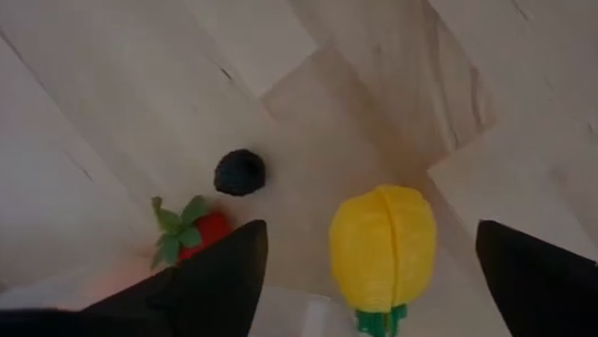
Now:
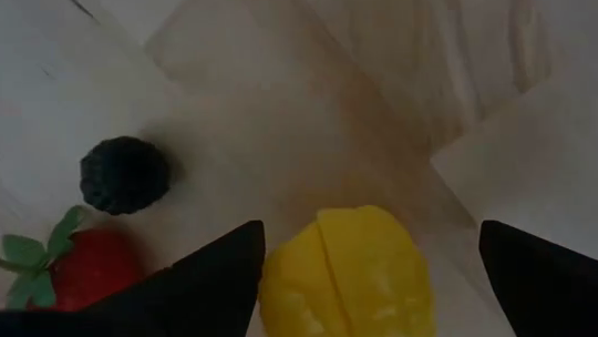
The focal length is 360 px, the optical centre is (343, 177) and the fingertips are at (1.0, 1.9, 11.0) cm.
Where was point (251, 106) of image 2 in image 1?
[319, 135]
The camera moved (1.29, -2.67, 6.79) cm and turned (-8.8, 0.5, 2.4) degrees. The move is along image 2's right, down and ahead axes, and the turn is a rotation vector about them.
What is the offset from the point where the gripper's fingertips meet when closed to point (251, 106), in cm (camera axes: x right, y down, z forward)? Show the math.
In image 1: (319, 135)
Lens distortion: small
With the camera's turn undone = (319, 135) rotated by (8.8, -0.5, -2.4) degrees = (312, 79)
Disparity in x = 312 − 251 = 61 px
Pixels from centre = 312 − 343 = -31 px
Depth = (focal length × move right − pixels from centre × move ahead) ÷ disparity = (360 × 1.29 − (-31) × 6.79) ÷ 61 = (464.4 − (-210.49)) ÷ 61 = 674.89 ÷ 61 = 11.1 cm
Right of the camera = (x − centre x) × depth ÷ focal length = (251 − 343) × 11.1 ÷ 360 = -2.8 cm
Down from the camera = (y − centre y) × depth ÷ focal length = (106 − 177) × 11.1 ÷ 360 = -2.2 cm
From the fingertips = (right, down, depth) − fingertips = (-2.8, -2.2, 11.1) − (1.0, 1.9, 11.0) = (-3.8, -4.1, 0.1) cm
Between the fingers? no
